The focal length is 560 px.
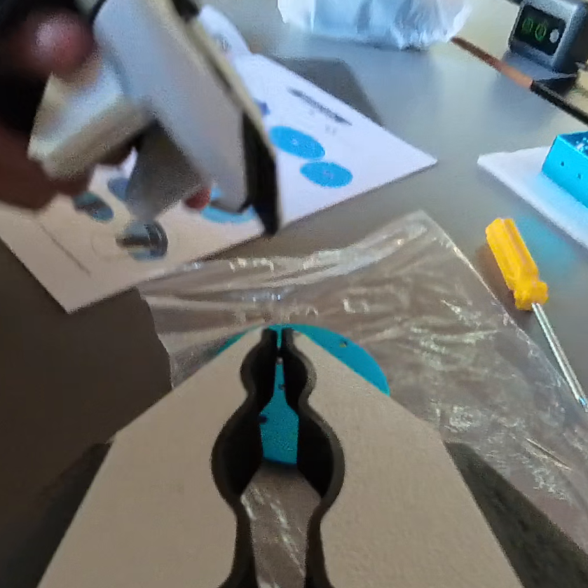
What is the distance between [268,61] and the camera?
53.3cm

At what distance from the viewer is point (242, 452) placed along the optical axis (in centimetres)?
9.7

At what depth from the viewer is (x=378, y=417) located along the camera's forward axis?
0.099m

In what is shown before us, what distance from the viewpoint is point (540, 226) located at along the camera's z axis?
0.378m

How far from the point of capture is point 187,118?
16.0 centimetres

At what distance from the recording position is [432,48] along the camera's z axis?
0.627 meters

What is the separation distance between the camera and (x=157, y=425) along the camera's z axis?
0.097 meters
